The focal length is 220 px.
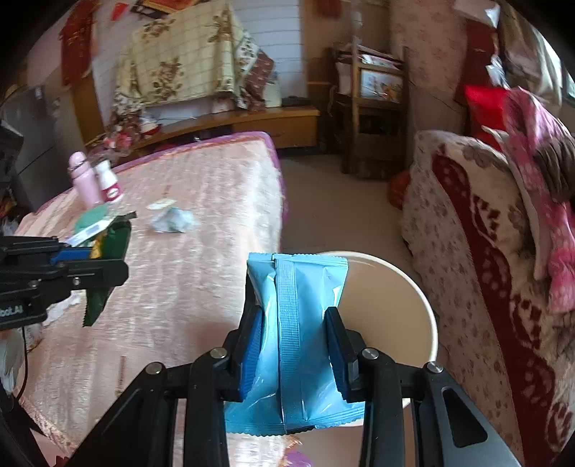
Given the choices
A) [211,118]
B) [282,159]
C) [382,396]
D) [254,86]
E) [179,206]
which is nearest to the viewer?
[382,396]

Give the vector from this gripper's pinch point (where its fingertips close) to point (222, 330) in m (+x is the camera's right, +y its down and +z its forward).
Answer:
(-0.065, 0.037, 0.063)

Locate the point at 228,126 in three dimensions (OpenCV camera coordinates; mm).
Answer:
(-429, -857, 1282)

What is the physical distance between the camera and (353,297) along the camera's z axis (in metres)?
0.421

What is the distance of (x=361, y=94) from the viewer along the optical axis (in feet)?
3.256

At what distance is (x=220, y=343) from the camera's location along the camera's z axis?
0.182m

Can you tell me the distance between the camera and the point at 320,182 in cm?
129.6

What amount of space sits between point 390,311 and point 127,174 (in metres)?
0.822

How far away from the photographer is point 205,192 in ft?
1.257

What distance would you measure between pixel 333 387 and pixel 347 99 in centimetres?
141.6

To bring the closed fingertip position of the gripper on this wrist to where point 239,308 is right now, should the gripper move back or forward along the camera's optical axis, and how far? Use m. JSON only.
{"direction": "forward", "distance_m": 0.080}

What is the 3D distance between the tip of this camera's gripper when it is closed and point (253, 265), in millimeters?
38

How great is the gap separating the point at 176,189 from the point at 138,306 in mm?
287

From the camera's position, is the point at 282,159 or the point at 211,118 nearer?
the point at 211,118

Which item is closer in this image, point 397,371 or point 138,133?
point 397,371

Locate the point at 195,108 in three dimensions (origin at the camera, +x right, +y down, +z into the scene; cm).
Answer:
(-74.8, -112.8, 133.3)

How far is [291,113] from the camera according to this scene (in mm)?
1188

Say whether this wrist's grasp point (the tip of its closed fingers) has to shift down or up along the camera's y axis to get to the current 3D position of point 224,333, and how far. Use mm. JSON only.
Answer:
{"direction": "down", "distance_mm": 39}

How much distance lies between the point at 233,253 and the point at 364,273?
0.743ft

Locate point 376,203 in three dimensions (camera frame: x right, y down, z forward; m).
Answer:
(0.465, -0.267, 1.115)

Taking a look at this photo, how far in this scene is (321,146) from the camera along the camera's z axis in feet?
5.174

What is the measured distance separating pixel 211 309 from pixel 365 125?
1.379 metres

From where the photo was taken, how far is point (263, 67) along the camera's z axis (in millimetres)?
1082

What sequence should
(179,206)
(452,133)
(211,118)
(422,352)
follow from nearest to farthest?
(422,352), (179,206), (452,133), (211,118)

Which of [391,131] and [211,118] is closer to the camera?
[391,131]

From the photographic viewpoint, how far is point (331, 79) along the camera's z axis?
1245 mm

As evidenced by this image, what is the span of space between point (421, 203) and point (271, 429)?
792 millimetres
